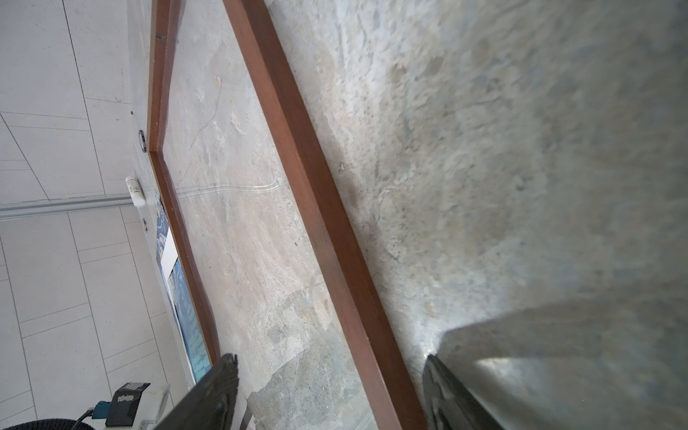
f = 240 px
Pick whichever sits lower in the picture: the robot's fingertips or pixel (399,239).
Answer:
the robot's fingertips
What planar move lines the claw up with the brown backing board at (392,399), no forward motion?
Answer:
right 2.7 cm and down 1.7 cm
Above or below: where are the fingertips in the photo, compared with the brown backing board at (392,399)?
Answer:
above
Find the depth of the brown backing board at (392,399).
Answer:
about 10.2 cm
